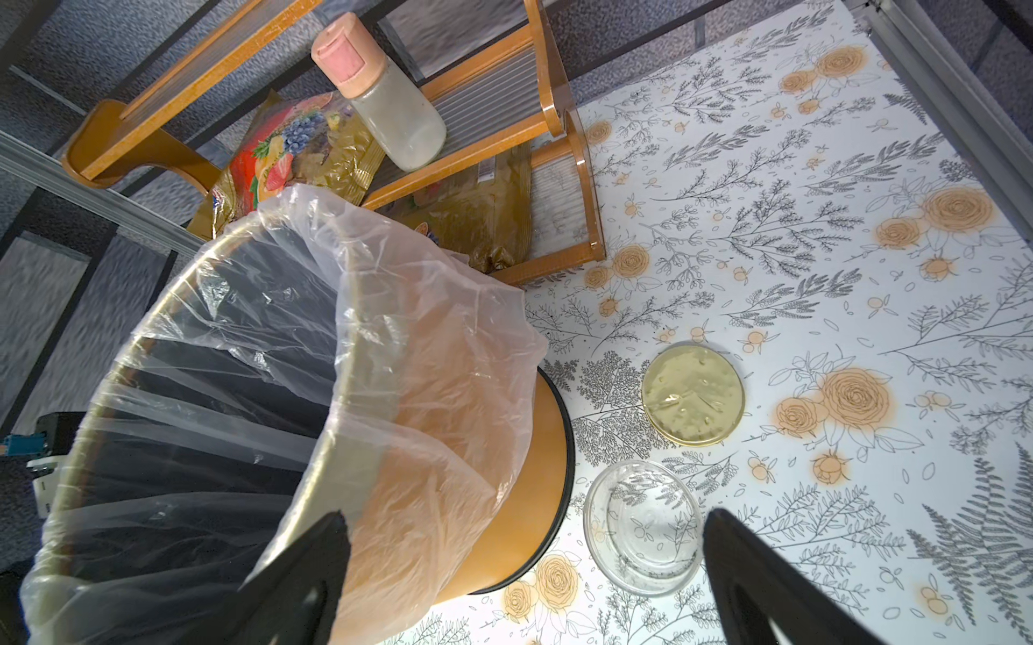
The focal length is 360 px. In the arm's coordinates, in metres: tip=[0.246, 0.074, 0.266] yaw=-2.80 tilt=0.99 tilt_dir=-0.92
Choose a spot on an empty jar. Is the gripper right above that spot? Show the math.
Empty jar: at (643, 531)
Going straight down, the gripper lands at: (651, 524)
Gap right in the image ≈ -0.007 m
Gap up in the image ≈ -0.005 m
Image right, in the arm's axes = (cos(yaw), sin(yaw)) = (cos(-2.80), sin(-2.80)) = (-0.942, -0.335)
Image up, in the arm's axes = (-sin(yaw), cos(yaw)) = (0.335, -0.942)
Move = gap right * image right + gap up * image up = -0.007 * (-0.942, -0.335) + (-0.005) * (0.335, -0.942) = (0.005, 0.007) m
New position = tip + move = (0.246, 0.074) + (0.005, 0.007) = (0.251, 0.081) m
Distance to move = sqrt(0.005^2 + 0.007^2) = 0.009 m
Lined up (within 0.02 m)? 0.009 < 0.02, so yes
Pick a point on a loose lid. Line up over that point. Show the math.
Loose lid: at (692, 394)
Going straight down, the gripper lands at: (651, 524)
Gap right in the image ≈ 0.050 m
Gap up in the image ≈ 0.097 m
Image right, in the arm's axes = (cos(yaw), sin(yaw)) = (cos(-2.80), sin(-2.80)) = (-0.942, -0.335)
Image up, in the arm's axes = (-sin(yaw), cos(yaw)) = (0.335, -0.942)
Move = gap right * image right + gap up * image up = 0.050 * (-0.942, -0.335) + 0.097 * (0.335, -0.942) = (-0.015, -0.108) m
New position = tip + move = (0.246, 0.074) + (-0.015, -0.108) = (0.231, -0.034) m
Distance to move = sqrt((-0.015)^2 + (-0.108)^2) = 0.109 m
Lined up already (within 0.02 m)? 0.109 >= 0.02, so no
